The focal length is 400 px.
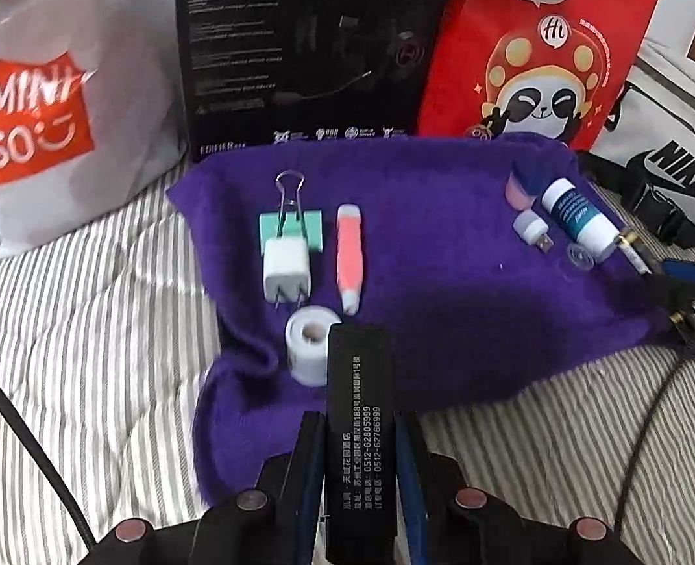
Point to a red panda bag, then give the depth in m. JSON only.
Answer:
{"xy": [540, 46], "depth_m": 0.284}

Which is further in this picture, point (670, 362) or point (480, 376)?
point (670, 362)

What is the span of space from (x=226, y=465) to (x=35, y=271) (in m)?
0.225

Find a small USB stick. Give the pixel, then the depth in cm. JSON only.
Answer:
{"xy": [533, 229], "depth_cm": 28.2}

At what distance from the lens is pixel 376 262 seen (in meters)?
0.265

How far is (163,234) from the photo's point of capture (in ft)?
0.902

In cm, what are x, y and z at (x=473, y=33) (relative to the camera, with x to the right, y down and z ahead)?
(10.1, -21.0, 27.3)

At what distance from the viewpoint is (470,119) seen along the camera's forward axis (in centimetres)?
33.7

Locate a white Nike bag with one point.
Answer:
(689, 169)

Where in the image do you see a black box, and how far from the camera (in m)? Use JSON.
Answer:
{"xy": [313, 27], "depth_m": 0.259}

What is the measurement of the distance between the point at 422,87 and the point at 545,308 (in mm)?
217

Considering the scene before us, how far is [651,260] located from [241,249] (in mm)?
253

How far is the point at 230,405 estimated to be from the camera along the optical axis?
0.161m

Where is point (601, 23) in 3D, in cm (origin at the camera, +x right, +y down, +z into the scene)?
(24.0, -26.1, 26.6)

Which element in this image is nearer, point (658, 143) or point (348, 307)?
point (348, 307)

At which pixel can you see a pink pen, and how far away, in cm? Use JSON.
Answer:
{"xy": [348, 258], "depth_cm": 25.2}

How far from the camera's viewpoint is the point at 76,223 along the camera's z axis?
0.261m

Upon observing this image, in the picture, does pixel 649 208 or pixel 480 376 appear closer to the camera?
pixel 480 376

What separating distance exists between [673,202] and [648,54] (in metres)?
0.172

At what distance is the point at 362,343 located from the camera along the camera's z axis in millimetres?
128

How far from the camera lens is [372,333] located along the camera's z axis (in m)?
0.130

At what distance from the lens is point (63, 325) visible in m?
0.218

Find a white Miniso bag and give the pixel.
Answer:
(34, 123)
